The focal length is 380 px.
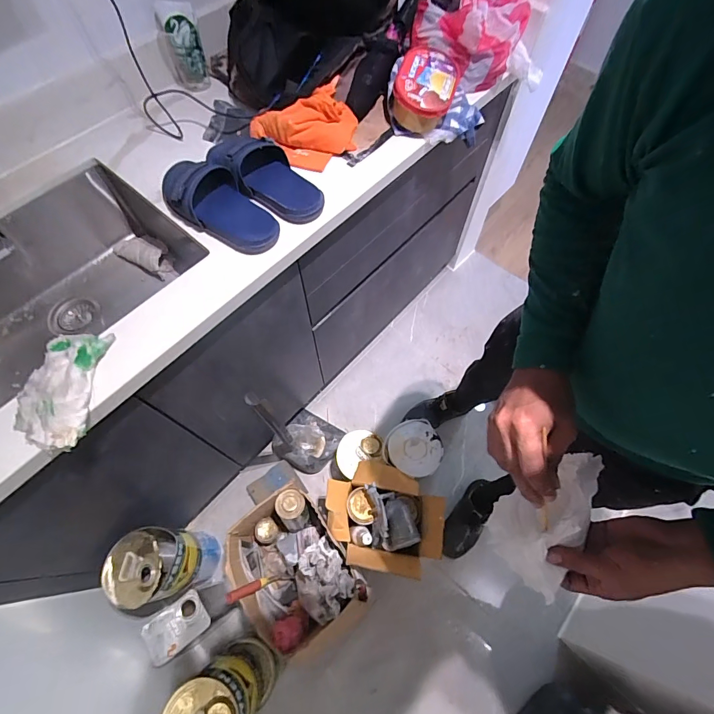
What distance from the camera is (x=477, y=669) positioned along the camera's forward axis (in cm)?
116.3

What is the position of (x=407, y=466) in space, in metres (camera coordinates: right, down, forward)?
(0.158, 0.341, 1.178)

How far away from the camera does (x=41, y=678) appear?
77.0 centimetres

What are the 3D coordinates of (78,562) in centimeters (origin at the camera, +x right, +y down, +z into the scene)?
(-64.5, 47.7, 87.6)

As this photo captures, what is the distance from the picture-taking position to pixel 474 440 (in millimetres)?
1398

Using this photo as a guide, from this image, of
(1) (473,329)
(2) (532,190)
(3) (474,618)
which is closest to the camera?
(3) (474,618)

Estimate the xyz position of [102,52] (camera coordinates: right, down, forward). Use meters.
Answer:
(-0.562, -0.673, 0.835)

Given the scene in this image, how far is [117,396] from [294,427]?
71.0 centimetres

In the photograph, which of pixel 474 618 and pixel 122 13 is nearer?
pixel 122 13

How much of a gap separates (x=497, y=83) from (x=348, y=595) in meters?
1.322

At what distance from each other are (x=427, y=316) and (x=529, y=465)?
1.309m

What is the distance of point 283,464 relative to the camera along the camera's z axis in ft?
4.389

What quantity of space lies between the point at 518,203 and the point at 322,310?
1374 mm

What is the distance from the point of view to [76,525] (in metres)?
0.780

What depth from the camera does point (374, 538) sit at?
1.077 metres

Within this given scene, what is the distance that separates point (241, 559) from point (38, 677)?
468 mm

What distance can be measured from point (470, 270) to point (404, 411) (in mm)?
723

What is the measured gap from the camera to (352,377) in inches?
60.02

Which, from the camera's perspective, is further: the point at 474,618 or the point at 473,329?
the point at 473,329

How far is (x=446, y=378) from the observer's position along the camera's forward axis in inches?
59.68

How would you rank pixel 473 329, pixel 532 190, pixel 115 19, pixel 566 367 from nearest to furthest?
pixel 566 367, pixel 115 19, pixel 473 329, pixel 532 190

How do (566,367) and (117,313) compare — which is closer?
(566,367)

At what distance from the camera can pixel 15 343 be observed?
88.6 cm
